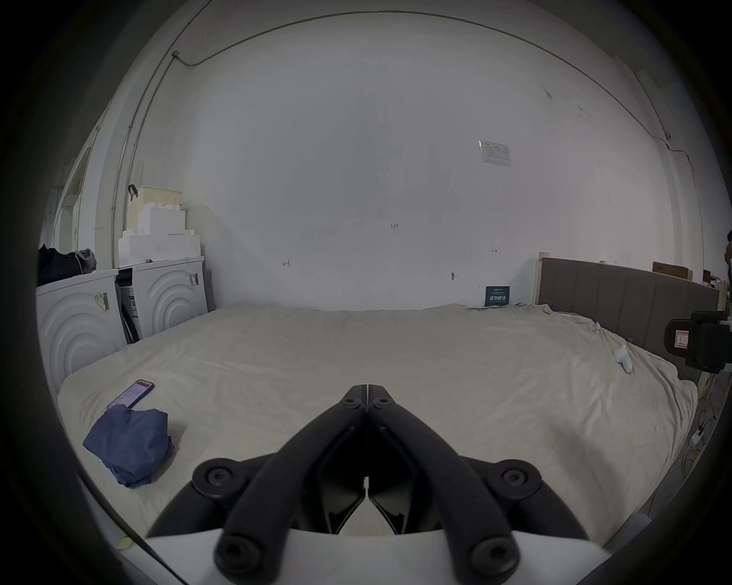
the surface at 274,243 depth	122 centimetres.
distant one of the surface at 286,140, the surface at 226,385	The surface at 286,140.
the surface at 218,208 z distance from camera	120 centimetres.
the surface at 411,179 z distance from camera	110 centimetres.
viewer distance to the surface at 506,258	114 centimetres.
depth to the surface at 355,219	116 centimetres.
